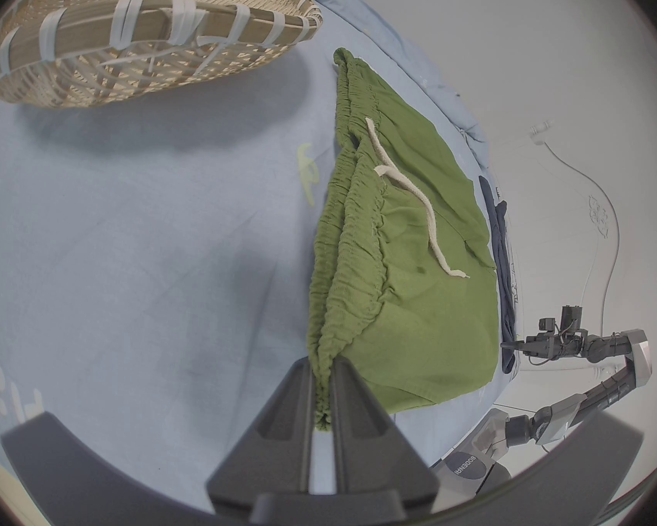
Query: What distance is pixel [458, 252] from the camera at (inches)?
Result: ~10.2 in
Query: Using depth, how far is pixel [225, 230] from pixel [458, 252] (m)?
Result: ~0.291 m
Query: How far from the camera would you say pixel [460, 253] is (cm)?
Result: ~26.1 cm
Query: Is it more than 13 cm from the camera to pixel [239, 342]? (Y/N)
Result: N
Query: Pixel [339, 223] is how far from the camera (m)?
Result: ~0.121 m
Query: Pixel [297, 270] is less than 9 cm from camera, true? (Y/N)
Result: N
